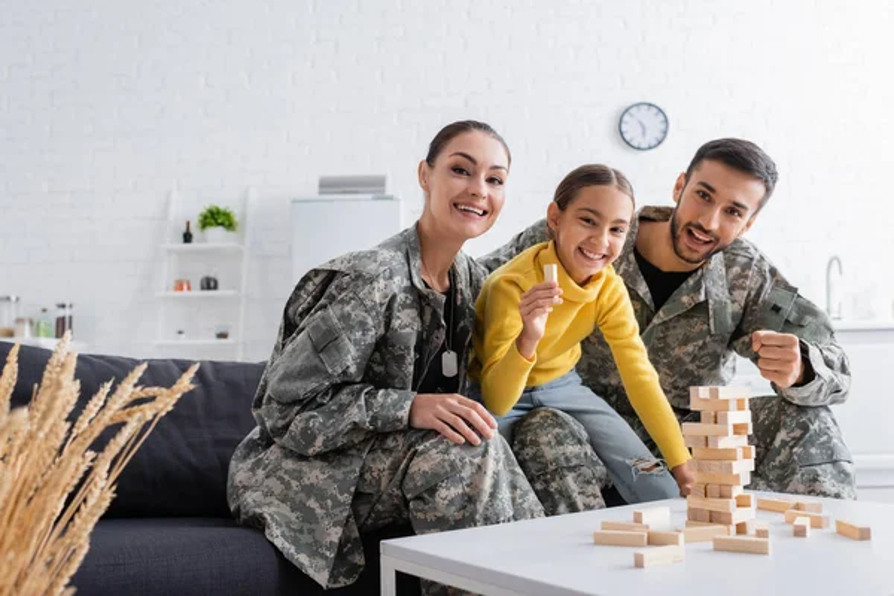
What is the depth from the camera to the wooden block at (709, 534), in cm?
136.9
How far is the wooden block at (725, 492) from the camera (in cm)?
143.7
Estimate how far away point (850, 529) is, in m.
1.369
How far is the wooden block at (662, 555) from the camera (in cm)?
120.9
